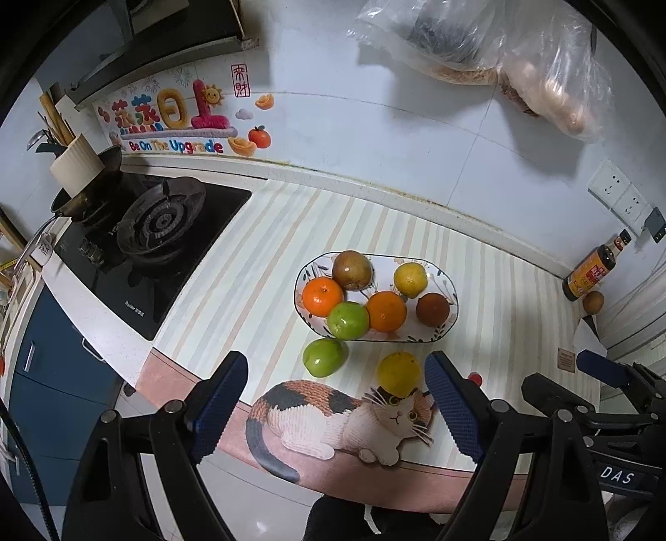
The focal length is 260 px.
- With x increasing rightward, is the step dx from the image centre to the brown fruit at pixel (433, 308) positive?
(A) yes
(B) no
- A
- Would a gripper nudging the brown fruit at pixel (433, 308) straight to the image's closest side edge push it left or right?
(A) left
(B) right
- B
